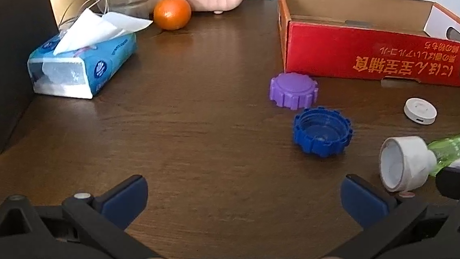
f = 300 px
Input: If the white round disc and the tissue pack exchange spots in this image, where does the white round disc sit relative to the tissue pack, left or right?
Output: left
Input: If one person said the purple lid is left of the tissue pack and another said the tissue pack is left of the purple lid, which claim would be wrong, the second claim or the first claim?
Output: the first claim
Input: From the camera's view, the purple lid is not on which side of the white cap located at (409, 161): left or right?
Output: right
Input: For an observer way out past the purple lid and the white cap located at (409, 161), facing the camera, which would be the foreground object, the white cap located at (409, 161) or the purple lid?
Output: the purple lid
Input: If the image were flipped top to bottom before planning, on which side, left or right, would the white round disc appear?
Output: right
